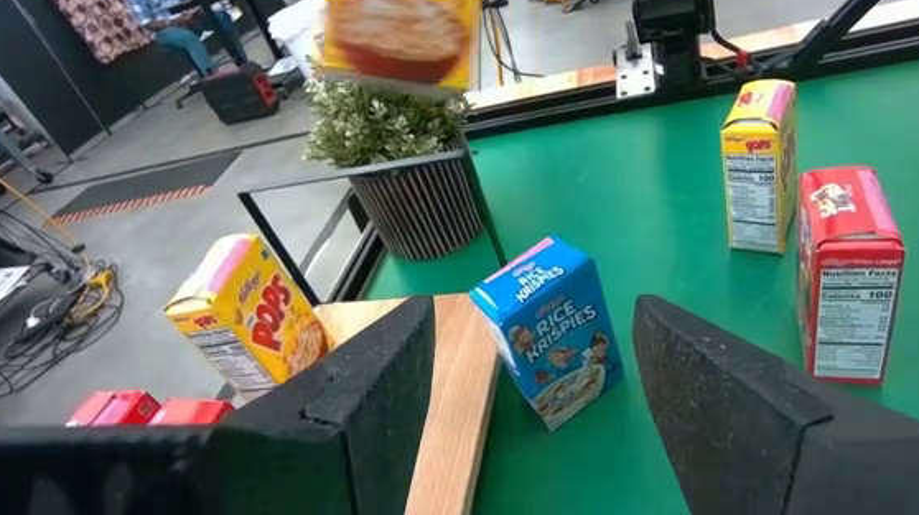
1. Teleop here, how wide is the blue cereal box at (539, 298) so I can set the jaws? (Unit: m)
0.075 meters
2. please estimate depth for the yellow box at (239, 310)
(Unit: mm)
360 millimeters, roughly.
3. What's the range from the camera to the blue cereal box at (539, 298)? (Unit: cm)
Roughly 32.2 centimeters.
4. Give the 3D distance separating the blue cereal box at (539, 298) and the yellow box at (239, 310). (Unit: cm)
Close to 20.3 centimeters.
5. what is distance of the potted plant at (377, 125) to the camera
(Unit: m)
That's 0.491 meters.
